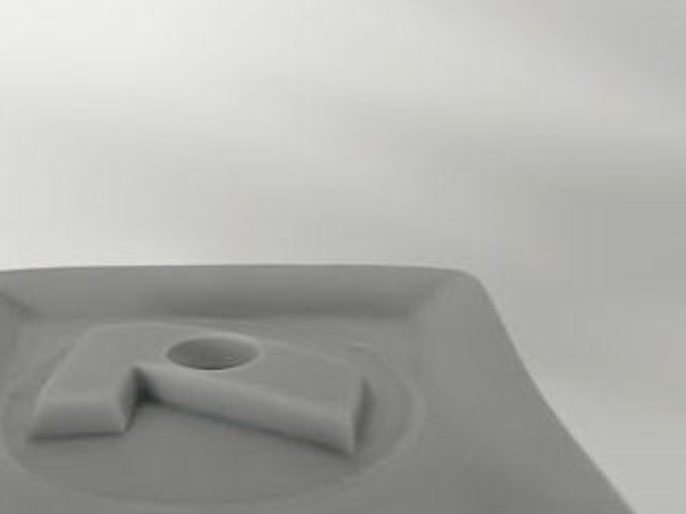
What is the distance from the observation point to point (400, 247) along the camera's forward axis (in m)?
0.27

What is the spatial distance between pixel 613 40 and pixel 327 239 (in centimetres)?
8.2

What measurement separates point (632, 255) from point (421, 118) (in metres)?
0.07

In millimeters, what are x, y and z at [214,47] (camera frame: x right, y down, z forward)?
(-31, -50, 250)

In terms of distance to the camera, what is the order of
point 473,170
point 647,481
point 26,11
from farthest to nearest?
point 647,481 → point 473,170 → point 26,11

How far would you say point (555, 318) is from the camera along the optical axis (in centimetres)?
27.8

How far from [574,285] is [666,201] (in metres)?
0.03

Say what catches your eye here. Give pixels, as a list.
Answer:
- grey cube (199, 487)

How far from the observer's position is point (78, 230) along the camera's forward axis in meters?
0.26

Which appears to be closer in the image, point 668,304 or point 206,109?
point 206,109

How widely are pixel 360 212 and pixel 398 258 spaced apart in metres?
0.02

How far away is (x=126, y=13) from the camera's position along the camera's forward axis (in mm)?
246

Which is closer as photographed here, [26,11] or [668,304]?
[26,11]

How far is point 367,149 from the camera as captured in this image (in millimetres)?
261

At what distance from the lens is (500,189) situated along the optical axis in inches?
10.50

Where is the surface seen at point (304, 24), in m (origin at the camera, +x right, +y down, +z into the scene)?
(-0.009, -0.055, 0.251)

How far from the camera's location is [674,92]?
264mm

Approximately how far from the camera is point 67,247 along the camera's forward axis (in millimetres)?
261
